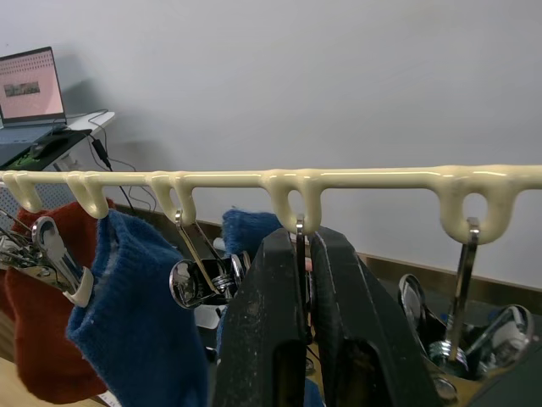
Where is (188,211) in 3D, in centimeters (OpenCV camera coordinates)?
(-2.7, 0.3, 10.7)

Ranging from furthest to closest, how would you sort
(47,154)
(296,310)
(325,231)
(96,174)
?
1. (47,154)
2. (96,174)
3. (325,231)
4. (296,310)

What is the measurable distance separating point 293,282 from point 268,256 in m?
0.011

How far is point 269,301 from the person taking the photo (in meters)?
0.064

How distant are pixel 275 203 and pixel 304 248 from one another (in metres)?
0.016

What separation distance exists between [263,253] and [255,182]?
0.029 meters

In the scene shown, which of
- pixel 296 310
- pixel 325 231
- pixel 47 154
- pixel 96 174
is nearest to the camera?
pixel 296 310

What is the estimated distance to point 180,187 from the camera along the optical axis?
0.106 metres

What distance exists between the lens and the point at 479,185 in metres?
0.081

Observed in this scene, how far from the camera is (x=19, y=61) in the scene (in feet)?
3.264

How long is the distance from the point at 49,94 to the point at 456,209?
1.188m

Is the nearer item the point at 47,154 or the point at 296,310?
the point at 296,310

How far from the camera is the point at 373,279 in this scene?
0.234ft

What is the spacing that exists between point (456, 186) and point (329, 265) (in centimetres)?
3.8

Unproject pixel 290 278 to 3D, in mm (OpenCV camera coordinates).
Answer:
(4, 16, 70)

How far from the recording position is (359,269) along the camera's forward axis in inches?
2.87

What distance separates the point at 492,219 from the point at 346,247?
4.1 cm

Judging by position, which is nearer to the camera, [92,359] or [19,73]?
[92,359]

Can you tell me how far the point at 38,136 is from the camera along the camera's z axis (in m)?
0.936

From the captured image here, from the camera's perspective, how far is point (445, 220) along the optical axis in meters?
0.087

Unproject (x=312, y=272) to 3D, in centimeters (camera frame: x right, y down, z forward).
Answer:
(1.0, 1.8, 8.2)

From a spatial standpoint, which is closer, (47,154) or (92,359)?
(92,359)

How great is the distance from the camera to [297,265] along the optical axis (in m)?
0.075
